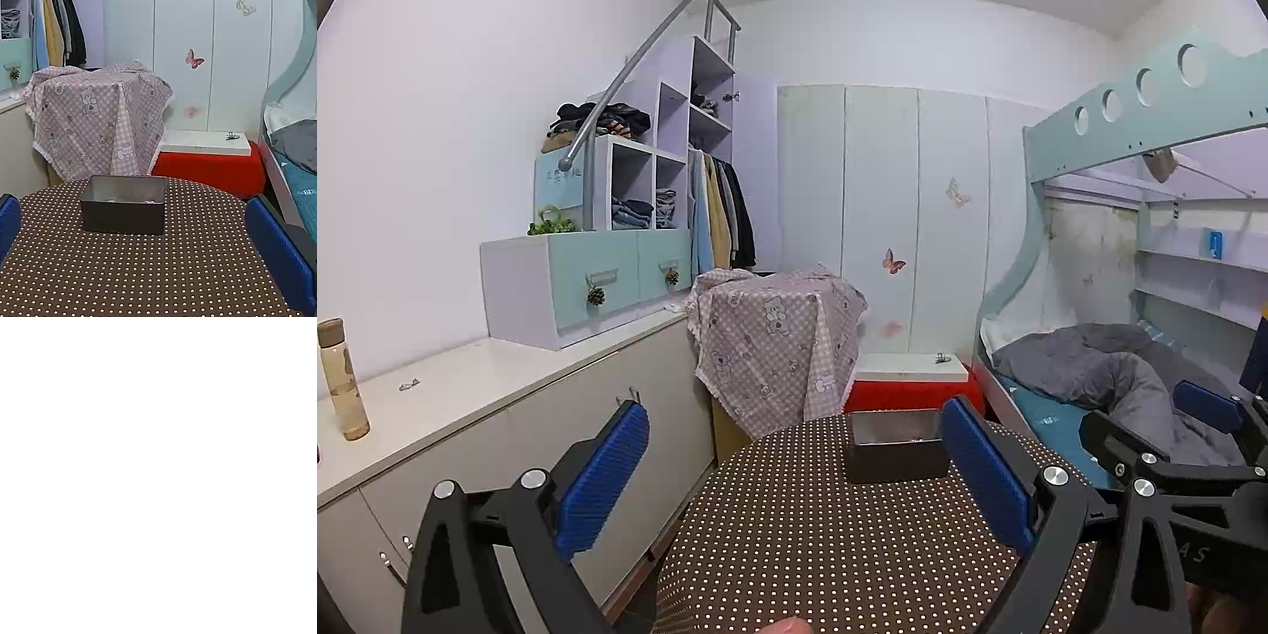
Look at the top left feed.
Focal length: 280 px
Question: Estimate depth: the spot at pixel (129, 97).
Answer: 123.6 cm

Question: Distance from camera: which is greater, the dark metal box at (123, 205) or the brown dotted cloth at (133, 299)?
Answer: the dark metal box

Question: How far is the spot at pixel (127, 124) from where the picture was taken?
Answer: 119.0 cm

